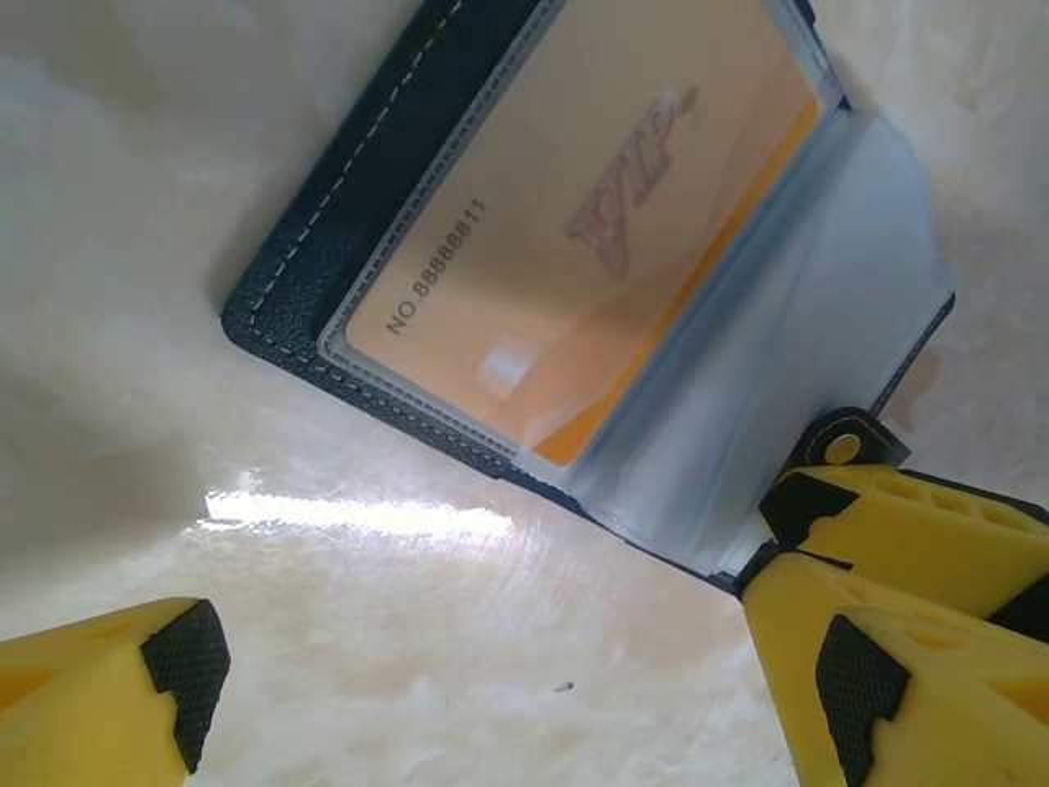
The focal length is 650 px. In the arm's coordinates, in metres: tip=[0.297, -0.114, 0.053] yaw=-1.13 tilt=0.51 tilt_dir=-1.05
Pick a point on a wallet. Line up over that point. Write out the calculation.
Wallet: pixel (607, 241)
Going straight down, the gripper lands at: (417, 500)
Gap right in the picture ≈ 0.038 m
Gap up in the picture ≈ 0.047 m
Picture right, in the arm's axes = (cos(yaw), sin(yaw)) = (cos(-1.13), sin(-1.13)) = (0.427, -0.904)
Picture up, in the arm's axes = (-sin(yaw), cos(yaw)) = (0.904, 0.427)
Move = gap right × picture right + gap up × picture up = 0.038 × (0.427, -0.904) + 0.047 × (0.904, 0.427) = (0.059, -0.014) m
New position = tip + move = (0.297, -0.114) + (0.059, -0.014) = (0.356, -0.128) m
Length of the move = √(0.059² + (-0.014)²) = 0.061 m
Lined up to begin with (within 0.02 m)? 0.061 ≥ 0.02, so no
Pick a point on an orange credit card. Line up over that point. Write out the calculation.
Orange credit card: pixel (649, 122)
Going straight down, the gripper lands at: (417, 500)
Gap right in the picture ≈ 0.046 m
Gap up in the picture ≈ 0.068 m
Picture right, in the arm's axes = (cos(yaw), sin(yaw)) = (cos(-1.13), sin(-1.13)) = (0.427, -0.904)
Picture up, in the arm's axes = (-sin(yaw), cos(yaw)) = (0.904, 0.427)
Move = gap right × picture right + gap up × picture up = 0.046 × (0.427, -0.904) + 0.068 × (0.904, 0.427) = (0.081, -0.013) m
New position = tip + move = (0.297, -0.114) + (0.081, -0.013) = (0.378, -0.127) m
Length of the move = √(0.081² + (-0.013)²) = 0.082 m
Lined up to begin with (within 0.02 m)? 0.082 ≥ 0.02, so no
